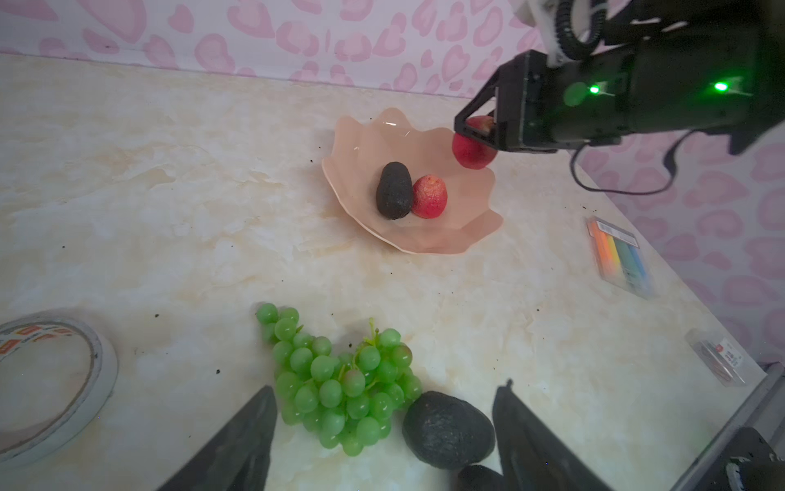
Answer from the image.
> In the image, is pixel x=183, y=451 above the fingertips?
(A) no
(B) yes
A
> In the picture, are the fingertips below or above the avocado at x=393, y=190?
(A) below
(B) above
A
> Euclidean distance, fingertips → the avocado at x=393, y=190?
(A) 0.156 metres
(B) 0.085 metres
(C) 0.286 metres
C
